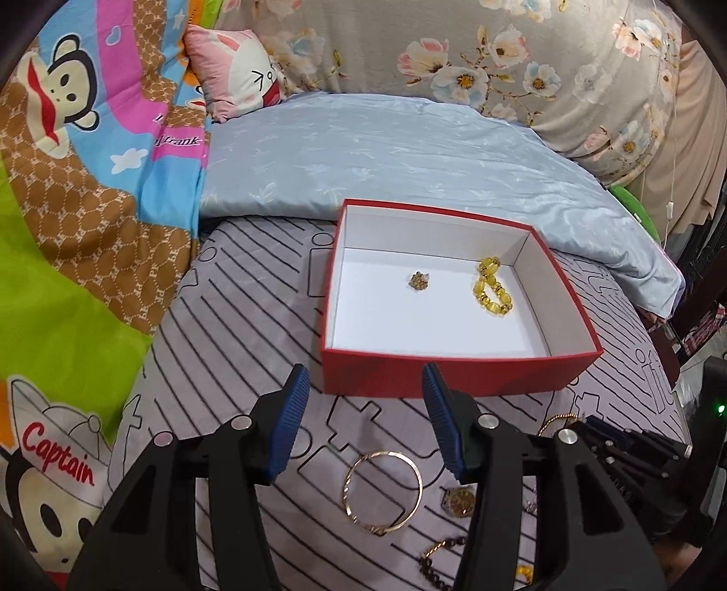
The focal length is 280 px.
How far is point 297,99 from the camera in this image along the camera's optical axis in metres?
0.764

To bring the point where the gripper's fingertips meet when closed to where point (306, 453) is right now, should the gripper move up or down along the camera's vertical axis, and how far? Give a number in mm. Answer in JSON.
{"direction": "down", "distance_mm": 75}

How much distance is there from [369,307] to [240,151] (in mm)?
393

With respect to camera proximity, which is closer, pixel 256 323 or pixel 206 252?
pixel 256 323

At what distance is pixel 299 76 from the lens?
0.777 m

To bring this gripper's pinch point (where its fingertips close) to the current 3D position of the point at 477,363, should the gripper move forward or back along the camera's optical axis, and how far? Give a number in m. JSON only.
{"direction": "forward", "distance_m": 0.029}

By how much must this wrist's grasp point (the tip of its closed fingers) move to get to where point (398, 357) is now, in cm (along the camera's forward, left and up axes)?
(2.5, -2.0, -0.1)

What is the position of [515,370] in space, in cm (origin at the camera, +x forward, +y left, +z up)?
(16.9, -10.6, -5.2)

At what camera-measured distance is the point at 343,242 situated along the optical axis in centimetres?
28.7

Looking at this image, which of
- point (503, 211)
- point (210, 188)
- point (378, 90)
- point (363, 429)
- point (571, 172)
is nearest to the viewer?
point (363, 429)

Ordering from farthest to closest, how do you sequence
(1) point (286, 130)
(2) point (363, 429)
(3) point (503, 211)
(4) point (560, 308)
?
(1) point (286, 130) > (3) point (503, 211) > (4) point (560, 308) > (2) point (363, 429)

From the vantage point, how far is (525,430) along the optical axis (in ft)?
0.610

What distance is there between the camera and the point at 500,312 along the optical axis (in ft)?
0.892

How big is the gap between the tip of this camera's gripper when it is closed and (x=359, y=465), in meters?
0.090

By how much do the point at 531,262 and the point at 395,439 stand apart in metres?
0.252

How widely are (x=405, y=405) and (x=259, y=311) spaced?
0.153 metres

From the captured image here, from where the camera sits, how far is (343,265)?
300 millimetres

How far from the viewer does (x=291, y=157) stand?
1.341 ft

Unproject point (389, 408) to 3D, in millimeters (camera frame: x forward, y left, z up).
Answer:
(199, -19, -85)

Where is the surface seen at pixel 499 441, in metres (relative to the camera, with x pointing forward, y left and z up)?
(0.064, -0.038, -0.041)

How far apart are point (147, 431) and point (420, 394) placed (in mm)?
220

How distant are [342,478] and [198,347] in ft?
0.526

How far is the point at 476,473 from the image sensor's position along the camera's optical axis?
0.061 m

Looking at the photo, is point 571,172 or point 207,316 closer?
point 207,316

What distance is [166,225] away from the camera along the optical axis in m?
0.289

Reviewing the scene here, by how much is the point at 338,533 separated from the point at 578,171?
123.5 cm

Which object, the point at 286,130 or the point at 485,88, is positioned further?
the point at 485,88
